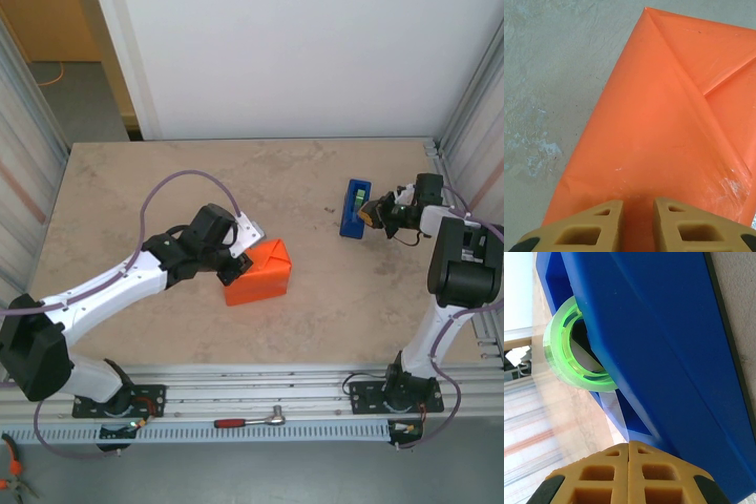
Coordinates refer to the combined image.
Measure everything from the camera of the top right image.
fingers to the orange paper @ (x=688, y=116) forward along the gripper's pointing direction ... 0.7 inches
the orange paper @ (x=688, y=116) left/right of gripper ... right
